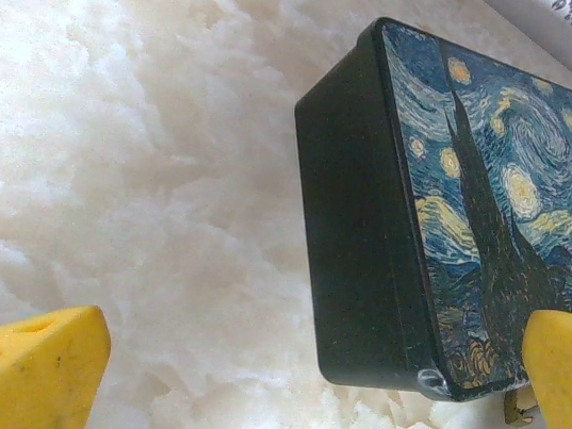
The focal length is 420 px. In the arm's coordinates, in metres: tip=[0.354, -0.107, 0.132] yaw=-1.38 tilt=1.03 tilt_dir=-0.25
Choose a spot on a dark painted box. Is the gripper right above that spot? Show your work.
Dark painted box: pixel (472, 202)
Where the gripper would land: (164, 345)
Gap right in the image ~ 0.109 m
Gap up in the image ~ 0.062 m
Image right, in the arm's axes = (cos(yaw), sin(yaw)) = (cos(-1.38), sin(-1.38)) = (0.190, -0.982)
Image up, in the arm's axes = (-sin(yaw), cos(yaw)) = (0.982, 0.190)
Move = gap right * image right + gap up * image up = 0.109 * (0.190, -0.982) + 0.062 * (0.982, 0.190) = (0.082, -0.095) m
New position = tip + move = (0.354, -0.107) + (0.082, -0.095) = (0.436, -0.202) m
Distance to move = sqrt(0.082**2 + (-0.095)**2) = 0.125 m
Lined up (within 0.02 m)? 0.125 >= 0.02, so no
